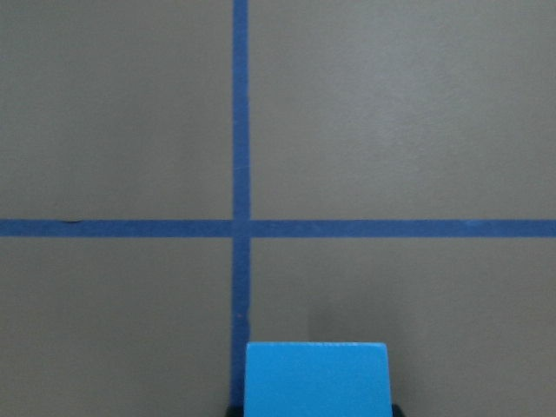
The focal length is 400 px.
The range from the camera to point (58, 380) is 20cm.
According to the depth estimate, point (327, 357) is 15cm from the camera.
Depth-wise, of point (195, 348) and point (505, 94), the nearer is point (195, 348).
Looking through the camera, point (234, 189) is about 23cm away.
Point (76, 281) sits 21cm from the camera.
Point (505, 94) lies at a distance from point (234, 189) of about 17cm.
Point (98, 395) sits 20cm from the camera.
